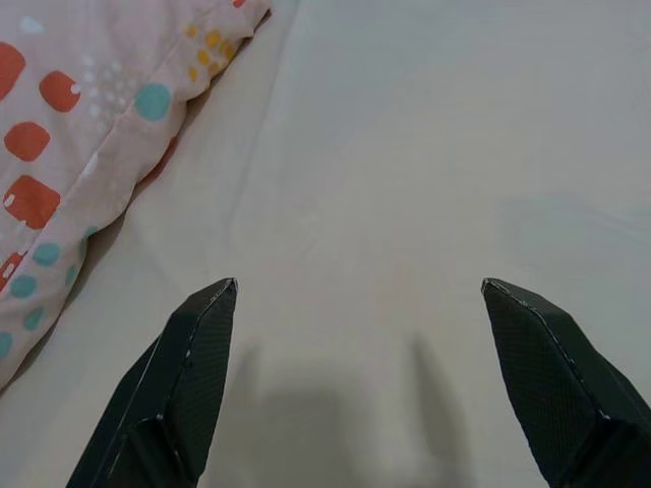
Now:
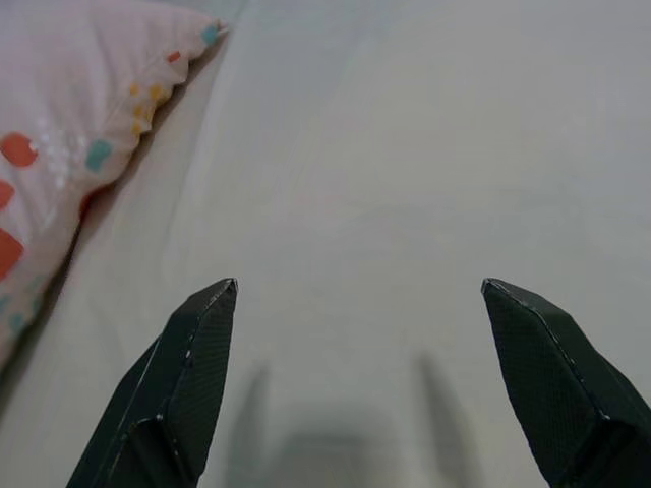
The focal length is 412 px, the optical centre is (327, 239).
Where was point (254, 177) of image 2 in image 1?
[318, 144]
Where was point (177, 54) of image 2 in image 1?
[242, 0]
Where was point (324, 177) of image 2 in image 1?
[403, 152]
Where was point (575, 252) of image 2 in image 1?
out of view
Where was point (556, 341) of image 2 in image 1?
on the gripper
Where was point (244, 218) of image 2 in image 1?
[304, 190]
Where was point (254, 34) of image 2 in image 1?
out of view
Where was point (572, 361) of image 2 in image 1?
on the gripper
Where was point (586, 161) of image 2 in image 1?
out of view
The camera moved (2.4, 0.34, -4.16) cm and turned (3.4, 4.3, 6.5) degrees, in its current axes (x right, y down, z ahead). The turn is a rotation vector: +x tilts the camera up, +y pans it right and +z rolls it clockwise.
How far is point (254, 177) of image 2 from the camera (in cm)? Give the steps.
Match in image 1: (318, 144)
Lens distortion: small
Corrected for the turn = (318, 144) rotated by (-3.4, -4.3, -6.5) degrees = (278, 172)
Shift in x = 278 - 254 = 24 px
Pixels from centre = 278 - 327 = -49 px
Depth = (focal length · move right - pixels from centre · move ahead) / shift = (412 · 2.4 - (-49) · (-4.16)) / 24 = (988.8 - 203.84) / 24 = 784.96 / 24 = 32.7 cm
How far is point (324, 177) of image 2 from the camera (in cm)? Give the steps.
Match in image 1: (403, 152)
Lens distortion: small
Corrected for the turn = (403, 152) rotated by (-3.4, -4.3, -6.5) degrees = (362, 172)
Shift in x = 362 - 324 = 38 px
Pixels from centre = 362 - 327 = 35 px
Depth = (focal length · move right - pixels from centre · move ahead) / shift = (412 · 2.4 - 35 · (-4.16)) / 38 = (988.8 - (-145.6)) / 38 = 1134.4 / 38 = 29.9 cm
